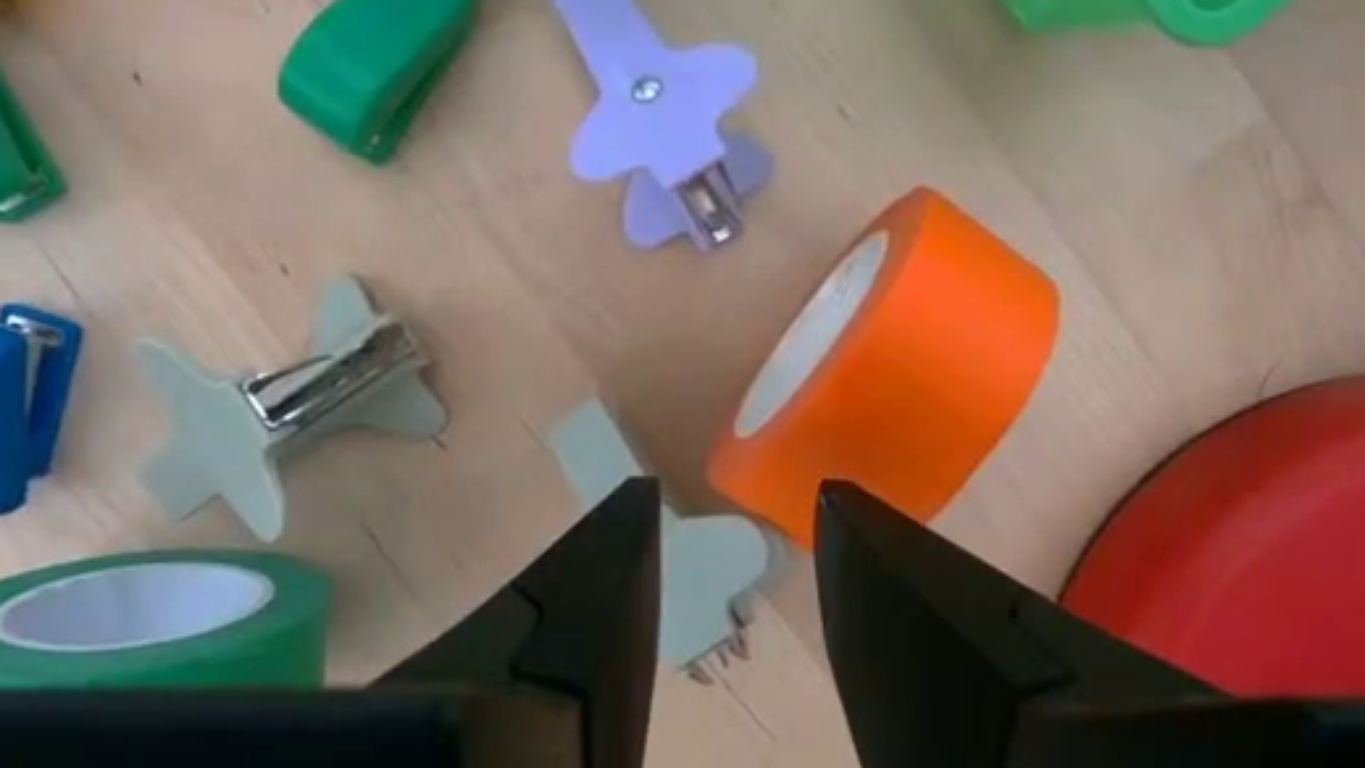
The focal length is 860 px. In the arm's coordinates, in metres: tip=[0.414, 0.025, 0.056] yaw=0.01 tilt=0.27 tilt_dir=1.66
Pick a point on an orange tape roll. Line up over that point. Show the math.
Orange tape roll: at (900, 372)
Spot straight below the gripper: (739, 482)
Offset right in the picture ≈ 0.021 m
Offset up in the picture ≈ 0.018 m
Picture right, in the arm's axes = (cos(yaw), sin(yaw)) = (cos(0.01), sin(0.01)) = (1.000, 0.010)
Picture up, in the arm's axes = (-sin(yaw), cos(yaw)) = (-0.010, 1.000)
Move = offset right * picture right + offset up * picture up = 0.021 * (1.000, 0.010) + 0.018 * (-0.010, 1.000) = (0.021, 0.018) m
New position = tip + move = (0.414, 0.025) + (0.021, 0.018) = (0.435, 0.043) m
Length of the move = sqrt(0.021^2 + 0.018^2) = 0.028 m
Lined up to begin with (within 0.02 m)? 0.028 >= 0.02, so no
